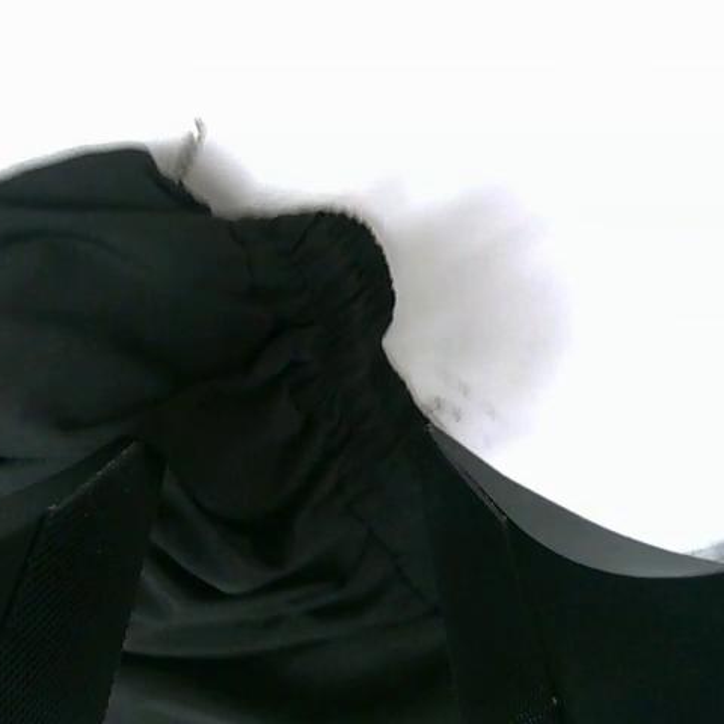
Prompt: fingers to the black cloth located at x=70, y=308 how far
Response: 3.2 in

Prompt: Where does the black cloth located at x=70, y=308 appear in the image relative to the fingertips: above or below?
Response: above

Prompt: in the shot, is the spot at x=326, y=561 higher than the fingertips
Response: no

